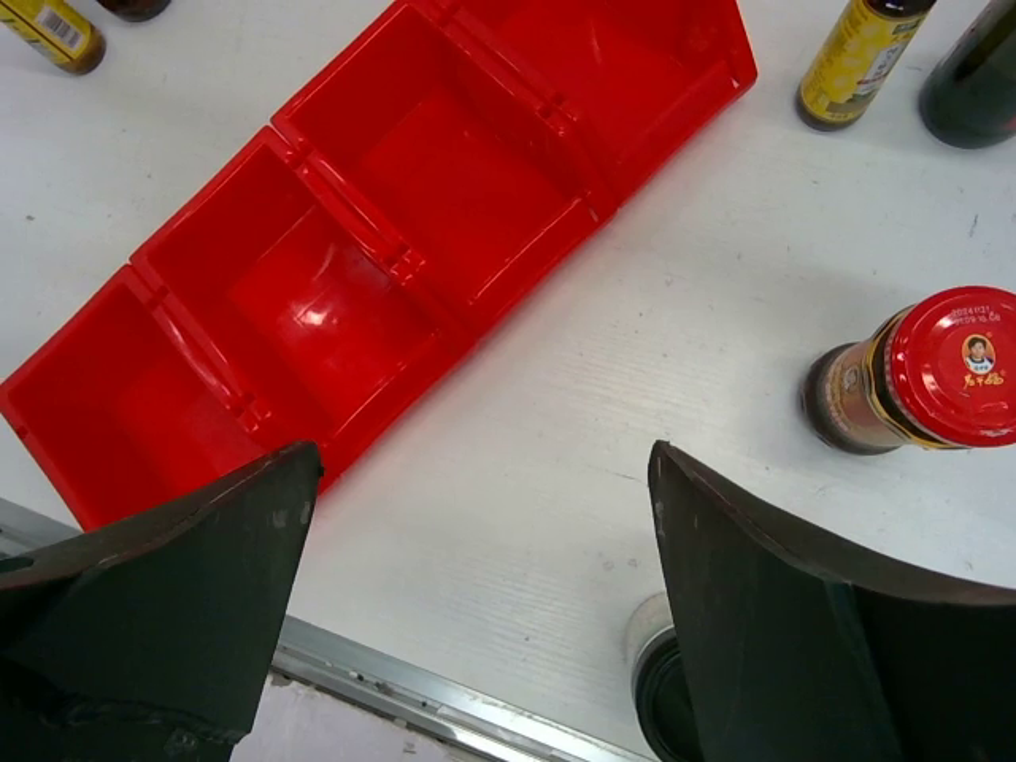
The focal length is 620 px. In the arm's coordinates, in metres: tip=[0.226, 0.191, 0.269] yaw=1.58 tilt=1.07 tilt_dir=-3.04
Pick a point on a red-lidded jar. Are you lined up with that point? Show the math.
Red-lidded jar: pixel (929, 384)
Going straight down, the gripper lands at: (567, 485)
Gap right in the image ≈ 0.156 m
Gap up in the image ≈ 0.037 m
Image right, in the arm's axes = (cos(yaw), sin(yaw)) = (cos(1.58), sin(1.58)) = (-0.009, 1.000)
Image up, in the arm's axes = (-sin(yaw), cos(yaw)) = (-1.000, -0.009)
Move = gap right * image right + gap up * image up = 0.156 * (-0.009, 1.000) + 0.037 * (-1.000, -0.009) = (-0.038, 0.156) m
New position = tip + move = (0.226, 0.191) + (-0.038, 0.156) = (0.188, 0.347) m
Length of the move = sqrt((-0.038)^2 + 0.156^2) = 0.161 m
Lined up (within 0.02 m)? 0.161 >= 0.02, so no
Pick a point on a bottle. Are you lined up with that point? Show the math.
Bottle: pixel (873, 32)
Going straight down, the gripper lands at: (567, 485)
Gap right in the image ≈ 0.168 m
Gap up in the image ≈ 0.228 m
Image right, in the arm's axes = (cos(yaw), sin(yaw)) = (cos(1.58), sin(1.58)) = (-0.009, 1.000)
Image up, in the arm's axes = (-sin(yaw), cos(yaw)) = (-1.000, -0.009)
Move = gap right * image right + gap up * image up = 0.168 * (-0.009, 1.000) + 0.228 * (-1.000, -0.009) = (-0.230, 0.166) m
New position = tip + move = (0.226, 0.191) + (-0.230, 0.166) = (-0.004, 0.357) m
Length of the move = sqrt((-0.230)^2 + 0.166^2) = 0.284 m
Lined up (within 0.02 m)? 0.284 >= 0.02, so no
